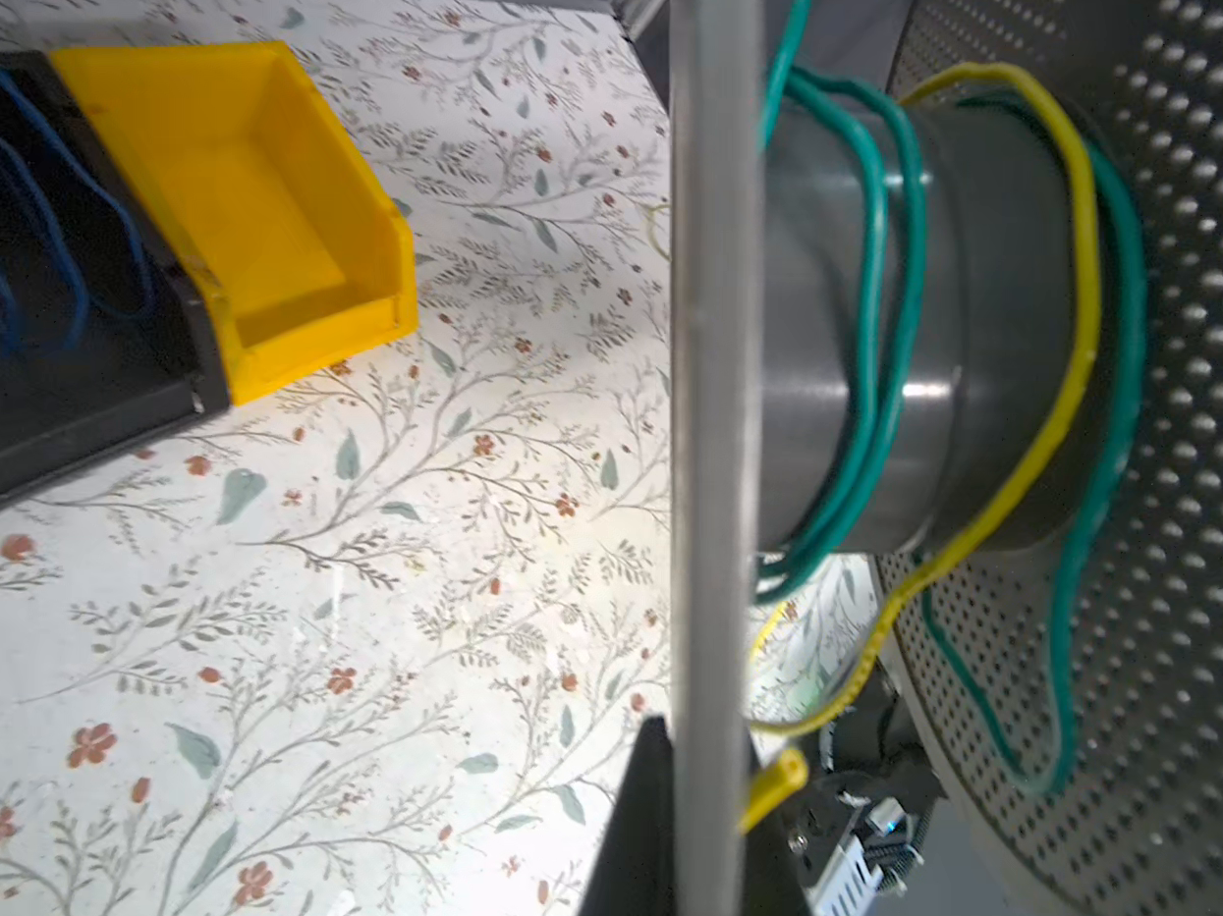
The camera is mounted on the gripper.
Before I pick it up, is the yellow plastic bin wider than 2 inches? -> yes
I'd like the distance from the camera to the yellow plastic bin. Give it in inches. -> about 17.6 inches
